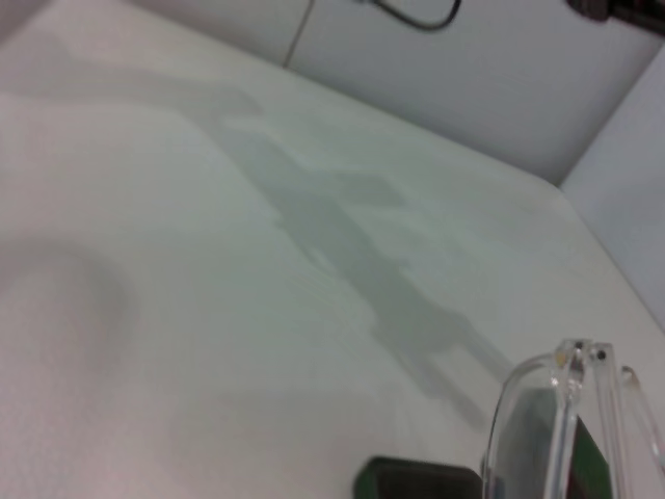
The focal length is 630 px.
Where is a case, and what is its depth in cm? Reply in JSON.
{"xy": [416, 483], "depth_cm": 28.3}
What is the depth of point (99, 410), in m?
0.27
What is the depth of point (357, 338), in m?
0.38
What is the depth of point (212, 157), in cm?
47.9
